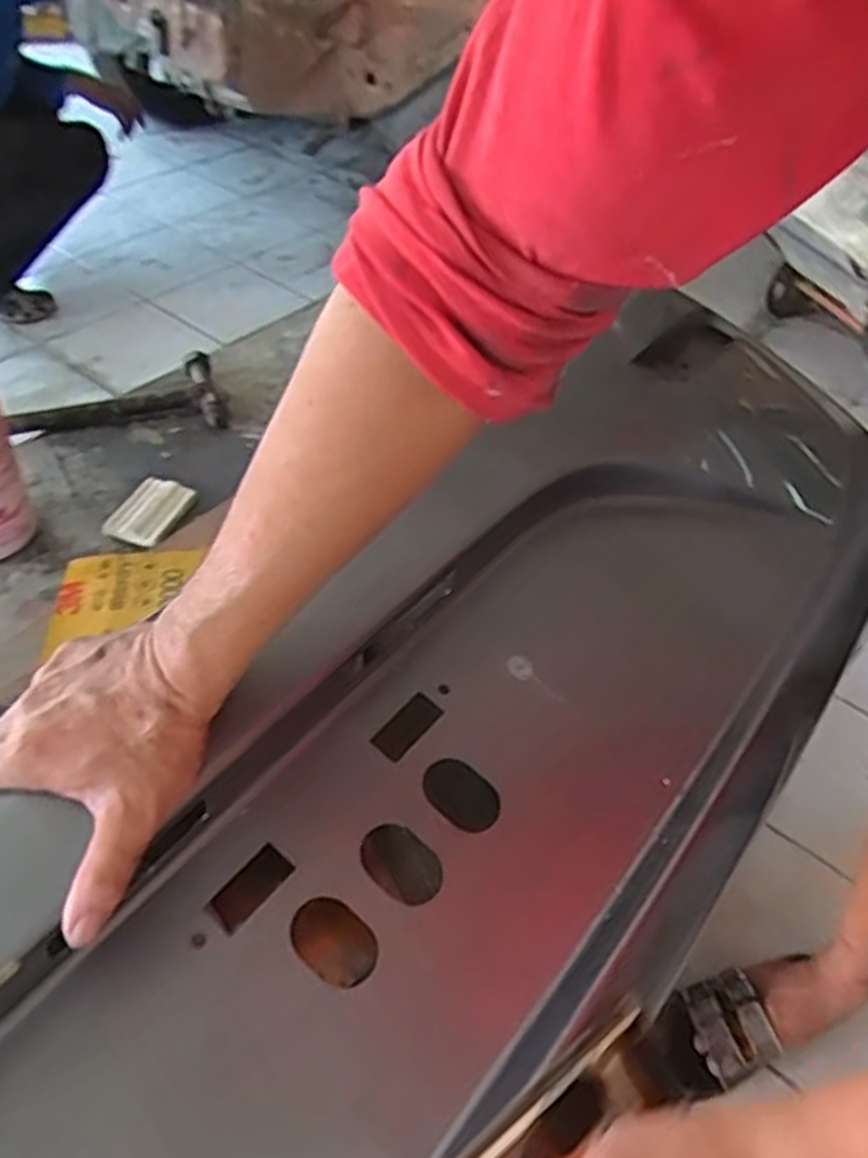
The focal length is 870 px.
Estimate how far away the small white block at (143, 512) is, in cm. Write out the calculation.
Edges: (179, 483), (121, 543)
Physical size ≈ 7.3 cm
Size in the image = sqrt((179 - 121)^2 + (543 - 483)^2) = 83 px
Depth = focal length * physical size / size in the image = 870 * 7.3 / 83 = 76.5 cm
